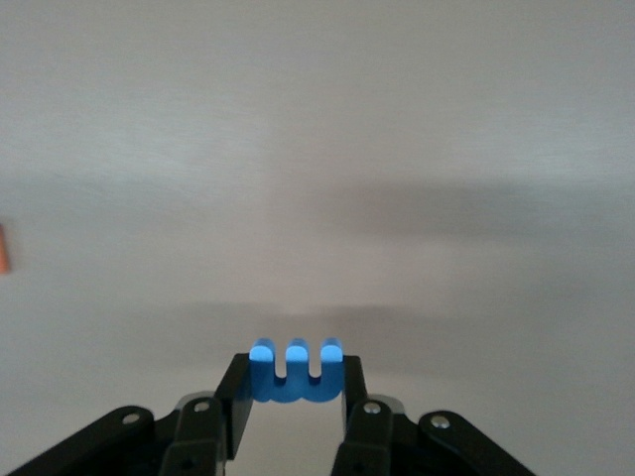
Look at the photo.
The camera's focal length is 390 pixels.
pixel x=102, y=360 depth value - 8.9 in
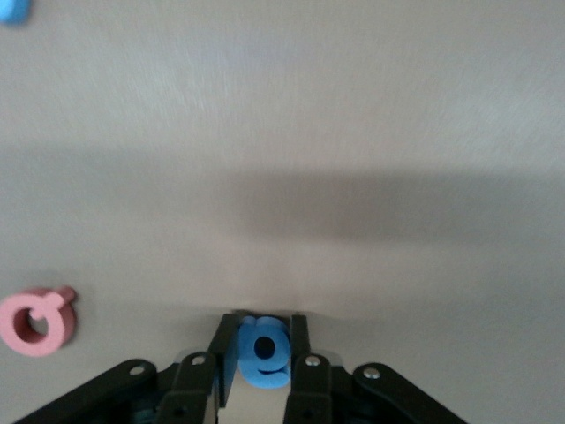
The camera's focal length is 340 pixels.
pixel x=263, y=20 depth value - 5.4 in
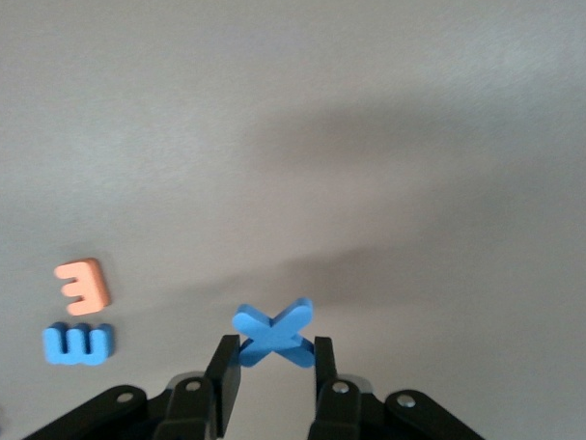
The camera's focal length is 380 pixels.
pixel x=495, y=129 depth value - 8.1 in
